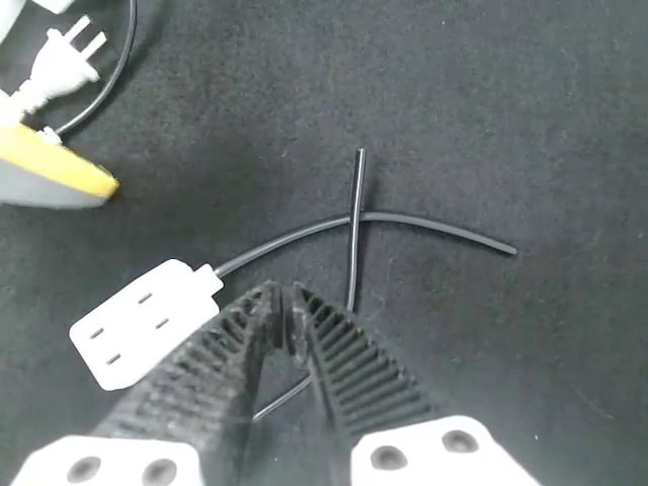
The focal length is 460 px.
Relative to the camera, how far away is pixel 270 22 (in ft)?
0.680

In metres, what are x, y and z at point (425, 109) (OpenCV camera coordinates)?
(0.046, -0.054, 0.197)

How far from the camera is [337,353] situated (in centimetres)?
10.2

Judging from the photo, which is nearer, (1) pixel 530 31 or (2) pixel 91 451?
(2) pixel 91 451

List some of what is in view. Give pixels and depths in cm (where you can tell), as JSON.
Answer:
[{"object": "thin black cable", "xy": [355, 218]}, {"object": "socket block", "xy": [142, 324], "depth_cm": 17.1}, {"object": "plug", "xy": [61, 62], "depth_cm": 19.8}]

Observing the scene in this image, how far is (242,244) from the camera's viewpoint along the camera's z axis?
19.3cm

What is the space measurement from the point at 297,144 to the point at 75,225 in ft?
0.333

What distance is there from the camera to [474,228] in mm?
189

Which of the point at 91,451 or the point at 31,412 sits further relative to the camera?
the point at 31,412

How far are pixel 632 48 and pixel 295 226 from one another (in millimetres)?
163

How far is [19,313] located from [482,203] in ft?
0.652

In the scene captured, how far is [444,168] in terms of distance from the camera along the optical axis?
193mm

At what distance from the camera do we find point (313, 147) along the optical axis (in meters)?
0.197

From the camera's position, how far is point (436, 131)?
0.196 m

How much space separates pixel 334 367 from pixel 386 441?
0.077 feet

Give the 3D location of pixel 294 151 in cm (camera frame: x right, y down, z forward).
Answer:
(-1.0, -3.7, 19.8)

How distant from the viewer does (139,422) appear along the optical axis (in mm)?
82

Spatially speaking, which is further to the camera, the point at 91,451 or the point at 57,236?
the point at 57,236
